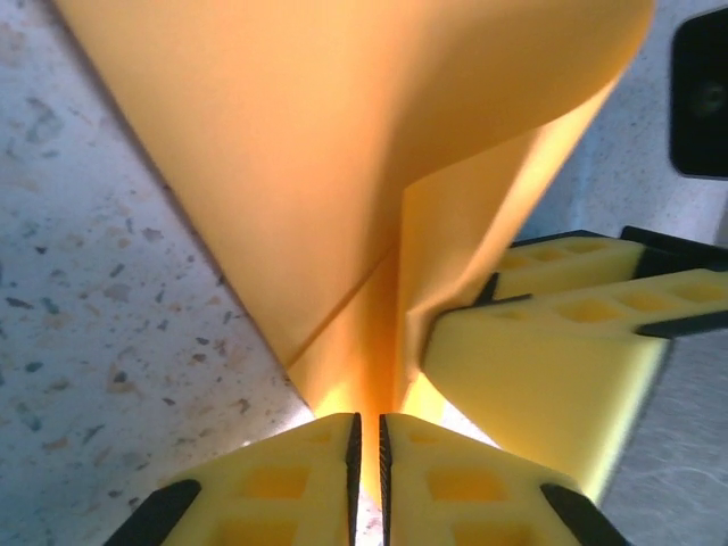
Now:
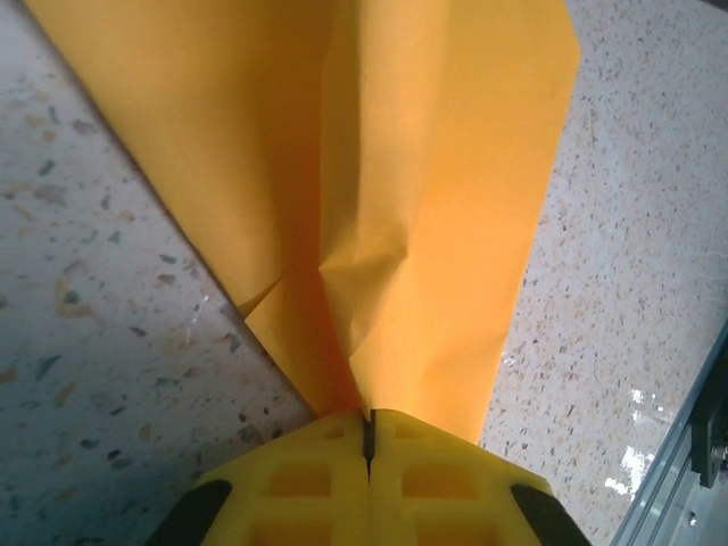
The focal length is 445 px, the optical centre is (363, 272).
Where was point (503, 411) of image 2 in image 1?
hidden
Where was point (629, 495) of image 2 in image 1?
hidden
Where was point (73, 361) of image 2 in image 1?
[113, 427]
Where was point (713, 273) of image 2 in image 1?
hidden
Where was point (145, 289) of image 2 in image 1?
[180, 366]
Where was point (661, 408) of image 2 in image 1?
hidden
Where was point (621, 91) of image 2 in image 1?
[606, 173]
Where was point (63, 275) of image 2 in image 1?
[116, 359]
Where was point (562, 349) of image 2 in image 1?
hidden
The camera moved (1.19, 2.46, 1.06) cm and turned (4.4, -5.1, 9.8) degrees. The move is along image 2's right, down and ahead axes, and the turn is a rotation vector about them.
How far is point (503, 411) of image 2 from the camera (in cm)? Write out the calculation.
Same point in image 1: hidden, so can't triangulate
Depth by eye ≈ 13.9 cm
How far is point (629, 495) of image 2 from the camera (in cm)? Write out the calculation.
Same point in image 1: hidden, so can't triangulate
Depth by eye ≈ 22.8 cm
